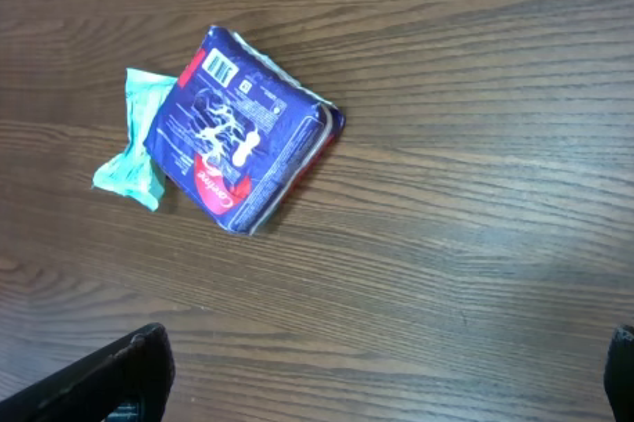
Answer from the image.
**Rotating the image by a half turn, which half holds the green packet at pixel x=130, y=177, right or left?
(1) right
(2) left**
1

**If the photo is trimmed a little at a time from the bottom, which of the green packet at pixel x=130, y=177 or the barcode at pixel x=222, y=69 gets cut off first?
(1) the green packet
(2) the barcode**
1

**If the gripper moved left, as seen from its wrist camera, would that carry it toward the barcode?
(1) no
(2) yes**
2

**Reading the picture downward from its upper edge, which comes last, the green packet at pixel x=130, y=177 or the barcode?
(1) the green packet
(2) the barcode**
1

